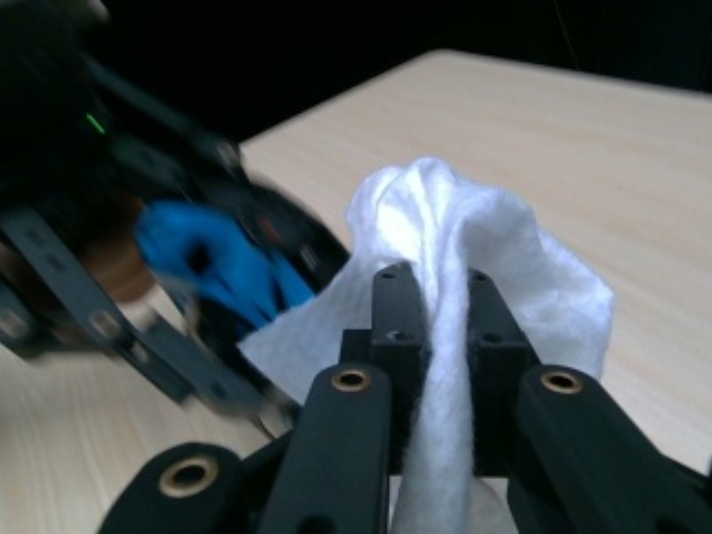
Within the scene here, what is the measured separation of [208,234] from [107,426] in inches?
7.91

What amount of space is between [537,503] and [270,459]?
3.6cm

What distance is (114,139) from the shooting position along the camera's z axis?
162 millimetres

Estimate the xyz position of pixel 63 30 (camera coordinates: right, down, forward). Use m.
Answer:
(-0.076, -0.062, 0.128)

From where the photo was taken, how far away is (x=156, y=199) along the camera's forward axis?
0.169 metres

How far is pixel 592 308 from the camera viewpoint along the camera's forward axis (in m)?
0.111

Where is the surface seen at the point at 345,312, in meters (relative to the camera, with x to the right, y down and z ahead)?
(-0.002, 0.010, 0.105)

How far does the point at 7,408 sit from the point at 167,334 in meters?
0.246

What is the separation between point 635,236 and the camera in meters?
0.290

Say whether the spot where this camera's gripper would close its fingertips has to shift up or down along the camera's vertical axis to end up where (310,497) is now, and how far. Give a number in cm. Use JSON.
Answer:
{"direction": "down", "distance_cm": 1.7}

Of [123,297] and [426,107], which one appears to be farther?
[426,107]

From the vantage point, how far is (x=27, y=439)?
284mm

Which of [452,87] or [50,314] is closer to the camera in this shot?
[50,314]

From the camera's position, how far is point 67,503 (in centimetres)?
24.6

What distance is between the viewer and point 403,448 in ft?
0.247

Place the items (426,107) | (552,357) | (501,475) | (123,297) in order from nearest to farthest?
1. (501,475)
2. (552,357)
3. (123,297)
4. (426,107)

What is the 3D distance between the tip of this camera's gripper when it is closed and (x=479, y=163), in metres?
0.308

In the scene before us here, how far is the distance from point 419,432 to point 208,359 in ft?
0.263

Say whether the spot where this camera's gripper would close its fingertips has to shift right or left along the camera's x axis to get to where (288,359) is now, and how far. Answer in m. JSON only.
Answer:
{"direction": "left", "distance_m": 0.029}

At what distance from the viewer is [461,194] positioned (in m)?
0.095

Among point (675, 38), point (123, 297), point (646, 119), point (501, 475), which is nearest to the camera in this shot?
point (501, 475)

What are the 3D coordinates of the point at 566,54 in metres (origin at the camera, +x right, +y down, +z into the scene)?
(0.650, -0.657, 1.457)

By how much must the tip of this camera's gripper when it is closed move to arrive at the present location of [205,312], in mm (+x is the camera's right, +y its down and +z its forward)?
(-57, 7, 28)

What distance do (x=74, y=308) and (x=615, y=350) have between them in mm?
232

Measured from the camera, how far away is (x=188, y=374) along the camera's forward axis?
0.442 feet

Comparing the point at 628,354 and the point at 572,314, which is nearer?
the point at 572,314

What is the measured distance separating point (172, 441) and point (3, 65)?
19.6 centimetres
